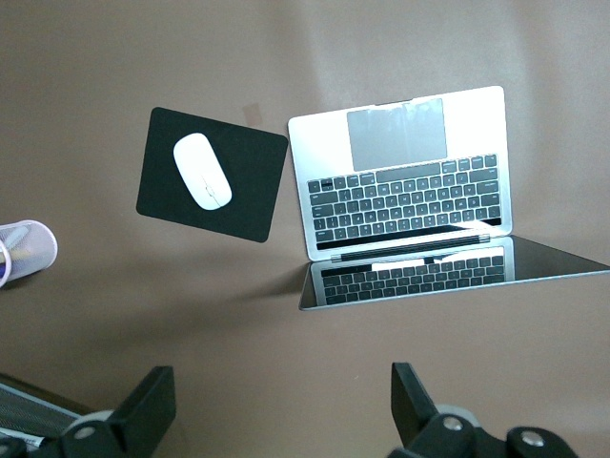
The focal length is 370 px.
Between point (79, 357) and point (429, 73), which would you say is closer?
point (429, 73)

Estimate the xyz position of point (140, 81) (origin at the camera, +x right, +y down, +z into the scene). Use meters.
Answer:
(-0.242, -0.219, 0.529)

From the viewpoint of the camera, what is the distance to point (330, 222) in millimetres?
548

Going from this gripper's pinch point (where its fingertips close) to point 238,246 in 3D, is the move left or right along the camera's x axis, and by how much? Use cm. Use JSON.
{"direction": "left", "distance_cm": 9.5}

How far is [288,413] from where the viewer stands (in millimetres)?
609

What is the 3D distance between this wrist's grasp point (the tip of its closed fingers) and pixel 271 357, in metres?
0.454

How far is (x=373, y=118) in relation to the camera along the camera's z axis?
0.521 metres

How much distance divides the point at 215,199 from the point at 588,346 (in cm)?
61.2

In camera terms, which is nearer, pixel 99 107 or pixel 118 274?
pixel 99 107

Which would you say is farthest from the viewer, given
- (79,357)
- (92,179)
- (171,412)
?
(79,357)

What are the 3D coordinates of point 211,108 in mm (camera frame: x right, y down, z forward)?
(-140, -180, 531)

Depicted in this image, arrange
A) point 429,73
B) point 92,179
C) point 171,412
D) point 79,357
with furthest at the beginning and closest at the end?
point 79,357 > point 92,179 > point 429,73 > point 171,412

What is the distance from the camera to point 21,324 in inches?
23.77

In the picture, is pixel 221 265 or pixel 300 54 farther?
pixel 221 265

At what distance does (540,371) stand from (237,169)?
0.566 metres

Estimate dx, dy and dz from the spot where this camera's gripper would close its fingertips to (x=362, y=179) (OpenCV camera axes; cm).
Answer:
(8.9, -13.9, 37.1)

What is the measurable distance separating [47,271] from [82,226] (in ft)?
0.323

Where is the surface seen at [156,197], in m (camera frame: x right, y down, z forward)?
(-0.228, -0.055, 0.556)

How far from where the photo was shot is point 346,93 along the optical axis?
0.520 m

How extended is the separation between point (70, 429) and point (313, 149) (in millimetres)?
466

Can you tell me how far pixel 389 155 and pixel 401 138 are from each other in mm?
28

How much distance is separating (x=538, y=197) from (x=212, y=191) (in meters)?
0.474

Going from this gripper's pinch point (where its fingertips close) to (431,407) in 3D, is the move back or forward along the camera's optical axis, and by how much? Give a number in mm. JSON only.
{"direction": "back", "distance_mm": 49}

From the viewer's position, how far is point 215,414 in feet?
2.020

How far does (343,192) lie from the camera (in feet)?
1.769

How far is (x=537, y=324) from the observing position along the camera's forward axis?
565 millimetres

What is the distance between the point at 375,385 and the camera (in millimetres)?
594
